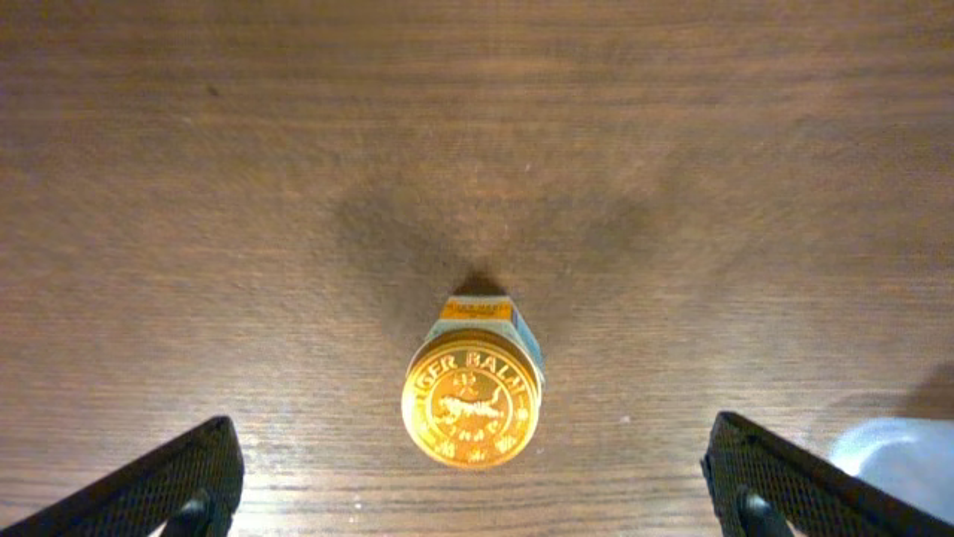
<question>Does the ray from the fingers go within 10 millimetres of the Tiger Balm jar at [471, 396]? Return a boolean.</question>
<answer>False</answer>
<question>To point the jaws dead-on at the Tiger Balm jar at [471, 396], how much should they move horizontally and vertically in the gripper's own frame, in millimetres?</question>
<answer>Left 1 millimetre, down 21 millimetres.</answer>
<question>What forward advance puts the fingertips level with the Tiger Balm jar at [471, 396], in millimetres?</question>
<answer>Approx. 37 millimetres.</answer>
